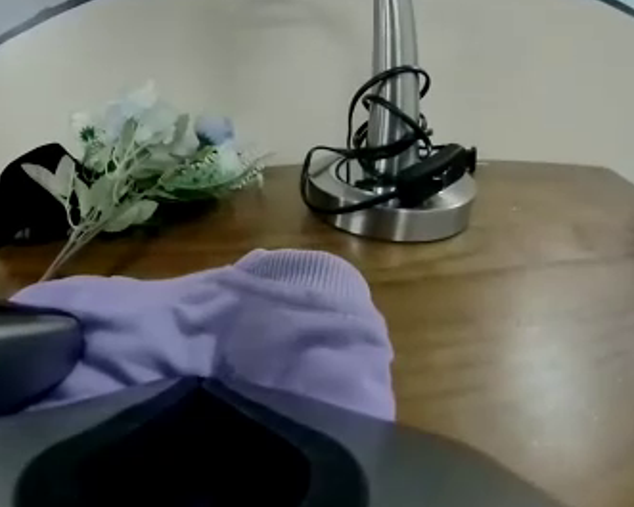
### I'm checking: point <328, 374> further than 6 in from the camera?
nope

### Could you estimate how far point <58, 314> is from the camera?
9 cm

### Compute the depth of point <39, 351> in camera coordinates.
6 cm

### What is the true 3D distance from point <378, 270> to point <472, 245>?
8 cm

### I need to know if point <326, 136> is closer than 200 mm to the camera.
nope

